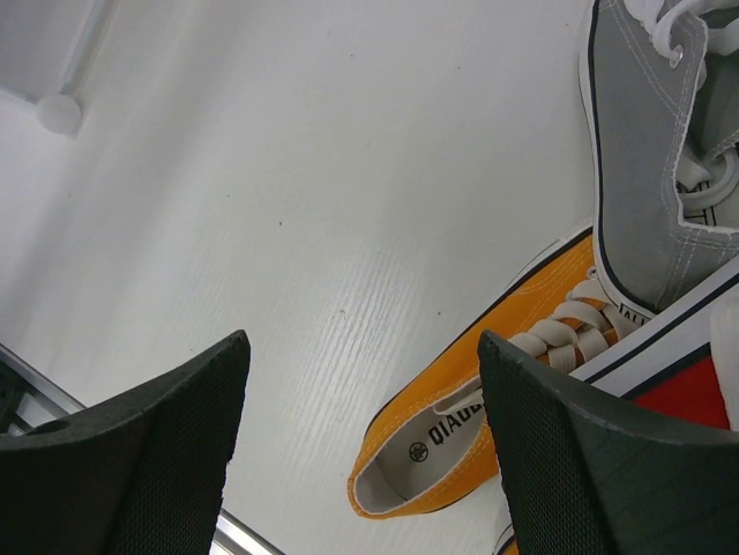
Operator: Is it more than 20cm from the camera to pixel x=737, y=293?
A. Yes
B. No
Robot: B
Operator: Is it more than 18cm from the camera to pixel x=413, y=368?
A. No
B. Yes
Robot: B
Operator: Is it more than 40cm from the camera to pixel x=441, y=402?
A. No
B. Yes
Robot: A
Operator: Is it more than 20cm from the camera to pixel x=344, y=126?
A. Yes
B. No
Robot: A
Operator: Is it more than 20cm from the camera to pixel x=157, y=517?
A. Yes
B. No
Robot: B
Operator: Is it more than 30cm from the camera to pixel x=612, y=207?
A. Yes
B. No
Robot: B
